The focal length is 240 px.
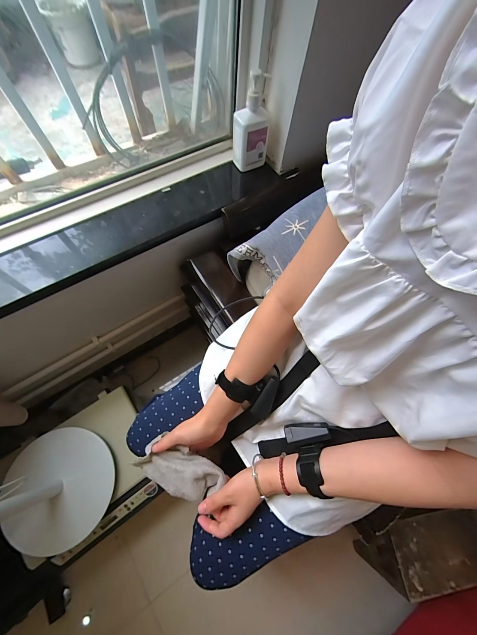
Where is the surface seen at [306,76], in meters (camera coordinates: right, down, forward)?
(0.137, -0.482, 0.490)

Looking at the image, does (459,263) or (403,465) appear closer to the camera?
(459,263)

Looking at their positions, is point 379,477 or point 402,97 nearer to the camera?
point 402,97

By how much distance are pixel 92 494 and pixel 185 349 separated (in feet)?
2.049

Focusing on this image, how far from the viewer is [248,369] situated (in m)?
0.388

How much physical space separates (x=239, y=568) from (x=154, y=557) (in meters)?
0.678

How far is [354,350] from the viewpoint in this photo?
272 mm

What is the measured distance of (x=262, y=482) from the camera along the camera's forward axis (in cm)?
38.2

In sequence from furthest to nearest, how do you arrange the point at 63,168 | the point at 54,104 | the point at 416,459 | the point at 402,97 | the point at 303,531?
the point at 54,104 > the point at 63,168 > the point at 303,531 > the point at 416,459 > the point at 402,97

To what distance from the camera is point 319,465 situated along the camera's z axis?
0.362m

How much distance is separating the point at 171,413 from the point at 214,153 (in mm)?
675

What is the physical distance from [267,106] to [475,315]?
668 millimetres

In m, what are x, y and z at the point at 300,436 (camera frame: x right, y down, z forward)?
(0.098, 0.189, 0.389)

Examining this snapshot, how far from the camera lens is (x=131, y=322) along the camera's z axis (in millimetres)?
868

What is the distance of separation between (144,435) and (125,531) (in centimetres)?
69.7

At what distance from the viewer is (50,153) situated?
2.100 ft

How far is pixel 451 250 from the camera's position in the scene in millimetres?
163

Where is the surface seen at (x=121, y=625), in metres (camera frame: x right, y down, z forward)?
(-0.402, 1.060, 0.842)

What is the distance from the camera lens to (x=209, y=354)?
1.650 ft

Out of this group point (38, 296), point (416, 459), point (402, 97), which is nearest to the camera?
point (402, 97)

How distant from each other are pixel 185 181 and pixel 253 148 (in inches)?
7.69

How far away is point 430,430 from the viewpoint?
0.805ft

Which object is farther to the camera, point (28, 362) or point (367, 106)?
point (28, 362)
